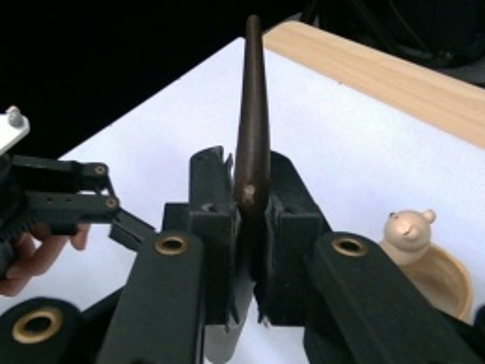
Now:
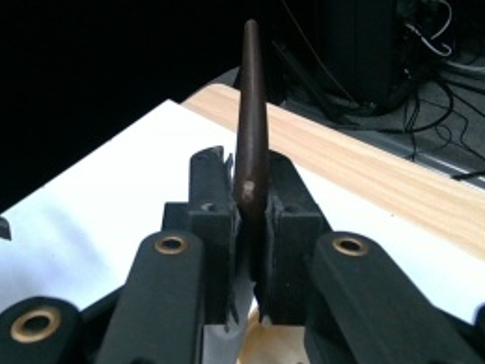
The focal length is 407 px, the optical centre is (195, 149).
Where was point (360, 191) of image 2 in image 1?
[466, 136]
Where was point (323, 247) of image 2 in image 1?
on the gripper
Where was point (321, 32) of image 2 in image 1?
out of view
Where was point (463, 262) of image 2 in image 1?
out of view
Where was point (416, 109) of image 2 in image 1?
out of view
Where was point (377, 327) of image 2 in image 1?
on the gripper
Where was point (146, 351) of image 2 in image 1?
on the gripper
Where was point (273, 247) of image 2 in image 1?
on the gripper
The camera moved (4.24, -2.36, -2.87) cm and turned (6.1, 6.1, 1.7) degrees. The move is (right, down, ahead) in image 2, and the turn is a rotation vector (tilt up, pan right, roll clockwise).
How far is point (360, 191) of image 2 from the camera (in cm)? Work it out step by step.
In image 1: (466, 136)
Lens distortion: small
Corrected for the turn = (466, 136) rotated by (-6.1, -6.1, -1.7) degrees = (408, 172)
Shift in x = 408 - 360 = 48 px
Pixels from centre = 408 - 195 = 213 px
Depth = (focal length * move right - pixels from centre * move ahead) / shift = (407 * 4.24 - 213 * (-2.87)) / 48 = (1725.68 - (-611.31)) / 48 = 2336.99 / 48 = 48.7 cm
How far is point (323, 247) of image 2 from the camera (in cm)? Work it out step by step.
In image 1: it moves with the camera, so can't triangulate
Depth by eye ~ 6.8 cm
